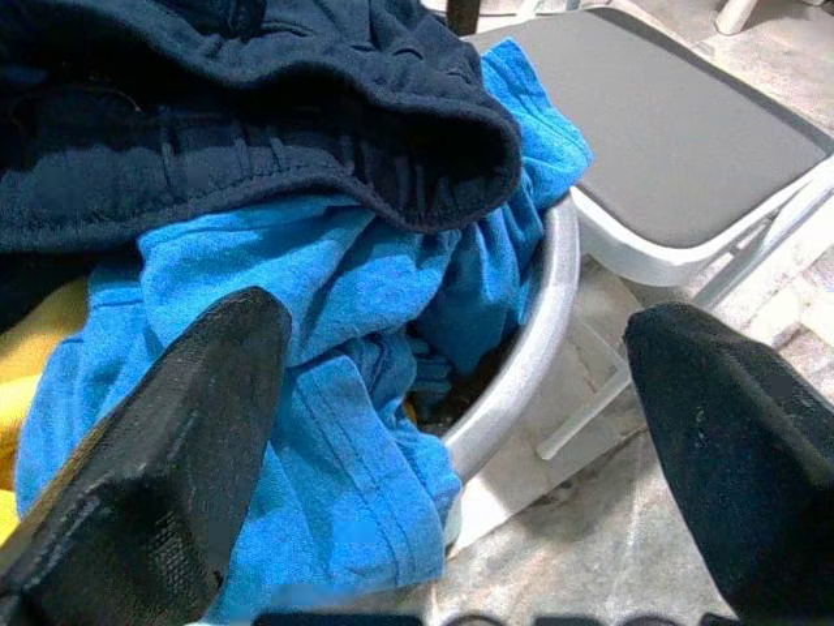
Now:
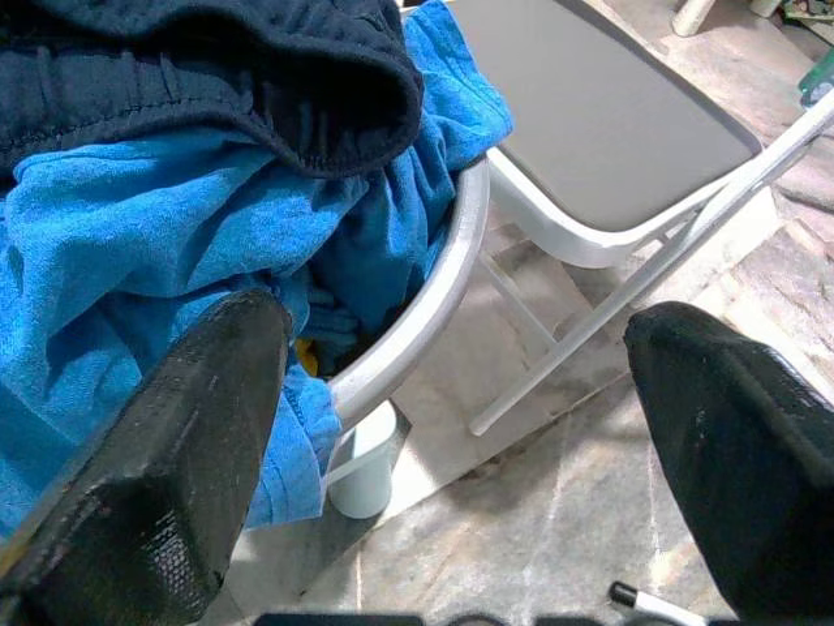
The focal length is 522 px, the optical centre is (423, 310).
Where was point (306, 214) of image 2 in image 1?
[412, 272]
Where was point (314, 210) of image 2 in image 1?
[418, 267]
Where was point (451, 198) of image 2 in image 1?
[539, 238]
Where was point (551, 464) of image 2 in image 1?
[626, 487]
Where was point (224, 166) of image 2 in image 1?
[332, 231]
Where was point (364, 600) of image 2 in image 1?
out of view
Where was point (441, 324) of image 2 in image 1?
[544, 369]
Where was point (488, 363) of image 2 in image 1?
[551, 384]
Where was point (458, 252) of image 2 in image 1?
[554, 293]
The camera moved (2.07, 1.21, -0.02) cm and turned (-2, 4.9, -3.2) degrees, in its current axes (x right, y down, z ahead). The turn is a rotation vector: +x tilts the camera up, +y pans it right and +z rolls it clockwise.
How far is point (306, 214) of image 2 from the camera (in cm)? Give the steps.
Match in image 1: (412, 272)
Lens distortion: small
Without the rotation = (412, 272) rotated by (2, -4.9, 3.2) degrees = (370, 252)
Disparity in x = 370 - 306 = 64 px
Pixels from centre = 370 - 423 = -53 px
Depth = (focal length * move right - pixels from centre * move ahead) / disparity = (522 * 2.07 - (-53) * (-0.02)) / 64 = (1080.54 - 1.06) / 64 = 1079.48 / 64 = 16.9 cm
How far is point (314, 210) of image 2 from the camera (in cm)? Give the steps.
Match in image 1: (418, 267)
Lens distortion: small
Without the rotation = (418, 267) rotated by (2, -4.9, 3.2) degrees = (376, 247)
Disparity in x = 376 - 314 = 62 px
Pixels from centre = 376 - 423 = -47 px
Depth = (focal length * move right - pixels from centre * move ahead) / disparity = (522 * 2.07 - (-47) * (-0.02)) / 62 = (1080.54 - 0.94) / 62 = 1079.6 / 62 = 17.4 cm
